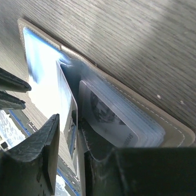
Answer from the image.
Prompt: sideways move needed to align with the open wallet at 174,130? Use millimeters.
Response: 57 mm right

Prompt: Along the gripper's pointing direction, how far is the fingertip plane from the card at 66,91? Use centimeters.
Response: 1.2 cm

